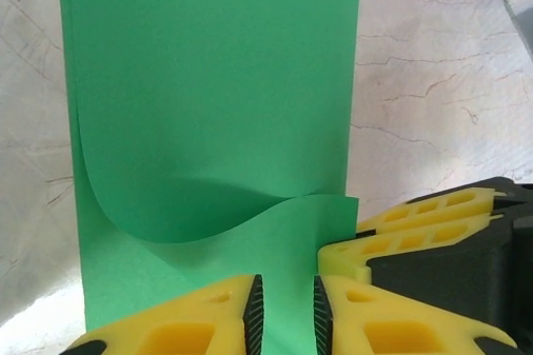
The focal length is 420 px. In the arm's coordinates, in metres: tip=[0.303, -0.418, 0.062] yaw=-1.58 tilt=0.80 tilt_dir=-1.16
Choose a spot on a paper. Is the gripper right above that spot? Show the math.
Paper: pixel (206, 75)
Going straight down, the gripper lands at: (196, 244)
Error right in the picture ≈ 0.006 m
Error up in the picture ≈ 0.049 m
Picture right, in the arm's axes = (cos(yaw), sin(yaw)) = (cos(-1.58), sin(-1.58)) = (-0.009, -1.000)
Picture up, in the arm's axes = (-sin(yaw), cos(yaw)) = (1.000, -0.009)
Move = error right × picture right + error up × picture up = 0.006 × (-0.009, -1.000) + 0.049 × (1.000, -0.009) = (0.049, -0.006) m
Target = tip + move = (0.303, -0.418) + (0.049, -0.006) = (0.352, -0.424) m
Distance to move = √(0.049² + (-0.006)²) = 0.049 m
Lined up (within 0.02 m)? 0.049 ≥ 0.02, so no
